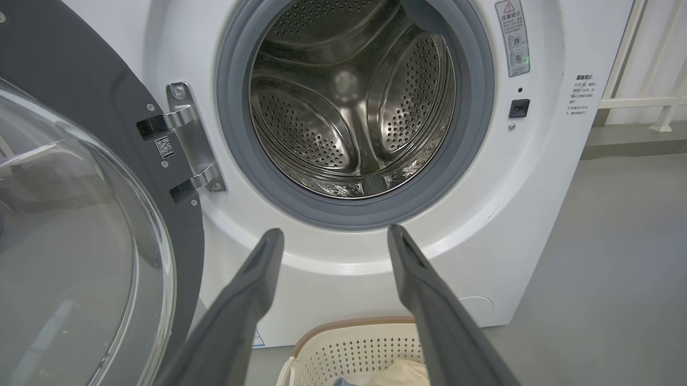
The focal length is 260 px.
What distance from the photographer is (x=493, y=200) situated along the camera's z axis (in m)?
0.368

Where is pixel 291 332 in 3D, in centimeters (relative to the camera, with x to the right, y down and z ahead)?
(-9.7, 27.0, 49.0)

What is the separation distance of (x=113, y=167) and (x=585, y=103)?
0.472 m

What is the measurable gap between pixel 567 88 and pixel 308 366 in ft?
1.714

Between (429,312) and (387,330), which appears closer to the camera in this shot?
(429,312)

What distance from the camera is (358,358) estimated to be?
1.531 feet

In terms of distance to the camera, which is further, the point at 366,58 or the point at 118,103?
the point at 366,58

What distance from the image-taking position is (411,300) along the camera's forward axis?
8.1cm

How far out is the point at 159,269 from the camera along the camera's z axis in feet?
0.764

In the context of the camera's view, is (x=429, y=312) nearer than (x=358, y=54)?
Yes

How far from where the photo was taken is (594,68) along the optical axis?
10.66 inches

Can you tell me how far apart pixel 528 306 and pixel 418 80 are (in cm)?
55.0

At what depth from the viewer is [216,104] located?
282mm

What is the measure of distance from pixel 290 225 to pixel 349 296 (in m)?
0.167

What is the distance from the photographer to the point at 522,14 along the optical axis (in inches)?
10.17

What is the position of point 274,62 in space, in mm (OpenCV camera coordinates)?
(-140, -255, 527)

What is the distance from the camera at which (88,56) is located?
0.184m

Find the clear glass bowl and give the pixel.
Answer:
[70,257]
